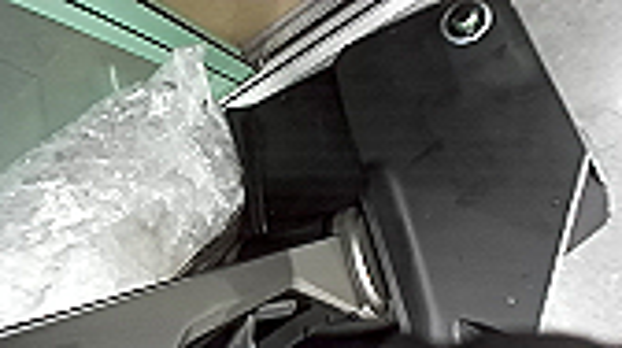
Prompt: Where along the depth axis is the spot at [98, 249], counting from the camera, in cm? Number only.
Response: 26.8

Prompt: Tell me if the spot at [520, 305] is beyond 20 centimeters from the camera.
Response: Yes.

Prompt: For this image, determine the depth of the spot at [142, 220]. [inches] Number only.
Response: 12.3

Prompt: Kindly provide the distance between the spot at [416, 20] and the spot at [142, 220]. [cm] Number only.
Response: 40.3

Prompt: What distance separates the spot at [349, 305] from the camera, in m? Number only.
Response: 0.328

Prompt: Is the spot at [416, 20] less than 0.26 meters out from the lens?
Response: No.

